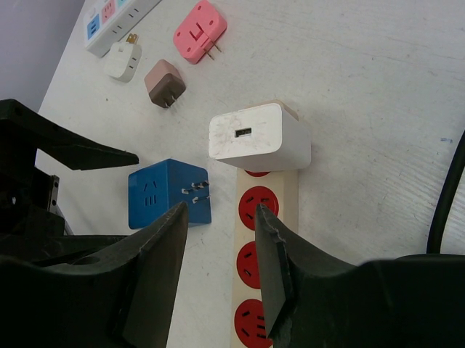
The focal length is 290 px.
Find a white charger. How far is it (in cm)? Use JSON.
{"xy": [260, 138], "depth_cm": 17.5}
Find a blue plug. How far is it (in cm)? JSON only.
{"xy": [168, 183], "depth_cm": 26.0}
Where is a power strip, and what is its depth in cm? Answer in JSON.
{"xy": [110, 18], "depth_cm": 43.8}
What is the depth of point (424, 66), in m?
0.207
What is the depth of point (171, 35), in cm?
39.0
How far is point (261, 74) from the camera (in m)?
0.291
